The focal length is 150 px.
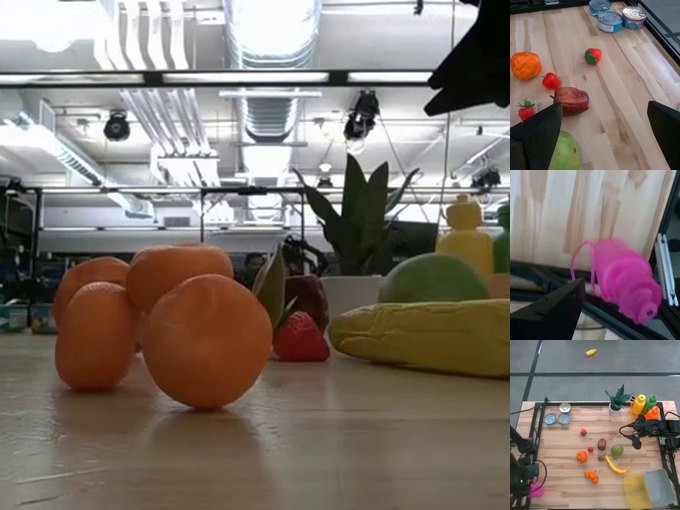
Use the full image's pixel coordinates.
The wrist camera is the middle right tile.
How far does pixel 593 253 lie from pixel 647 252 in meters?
0.13

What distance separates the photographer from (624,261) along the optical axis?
18.4cm

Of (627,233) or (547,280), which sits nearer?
(547,280)

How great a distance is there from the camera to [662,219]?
1.024 ft

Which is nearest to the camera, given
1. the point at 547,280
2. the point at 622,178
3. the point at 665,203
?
the point at 547,280

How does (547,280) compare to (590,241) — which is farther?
(590,241)

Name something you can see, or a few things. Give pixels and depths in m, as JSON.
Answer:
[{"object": "pink bottle", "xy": [625, 281], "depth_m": 0.166}]

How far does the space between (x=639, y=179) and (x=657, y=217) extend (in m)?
0.09

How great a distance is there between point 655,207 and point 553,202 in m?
0.20

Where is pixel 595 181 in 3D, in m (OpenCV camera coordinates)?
(0.002, -0.132, 0.278)

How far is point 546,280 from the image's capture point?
0.25 m

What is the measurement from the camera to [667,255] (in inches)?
11.75

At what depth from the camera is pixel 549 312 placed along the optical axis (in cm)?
6.5

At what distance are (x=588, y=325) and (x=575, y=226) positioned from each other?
0.736 ft

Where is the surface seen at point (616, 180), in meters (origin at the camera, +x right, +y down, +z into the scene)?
(0.041, -0.138, 0.281)

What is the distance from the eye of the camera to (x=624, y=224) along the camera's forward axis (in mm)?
306

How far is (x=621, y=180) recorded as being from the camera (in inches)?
11.12

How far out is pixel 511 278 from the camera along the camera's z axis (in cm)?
31.1
